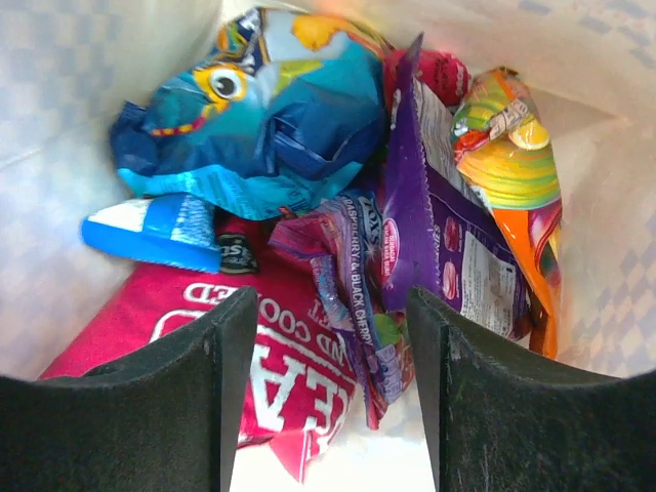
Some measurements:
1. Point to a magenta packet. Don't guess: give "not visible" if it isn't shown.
(x=278, y=374)
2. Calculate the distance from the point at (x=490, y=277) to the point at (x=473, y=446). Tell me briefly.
Measured point to point, the point at (x=490, y=277) and the point at (x=473, y=446) are 0.135 metres apart.
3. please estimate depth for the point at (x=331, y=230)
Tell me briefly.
Seen from the camera, the point at (x=331, y=230) lies at a depth of 0.193 metres.
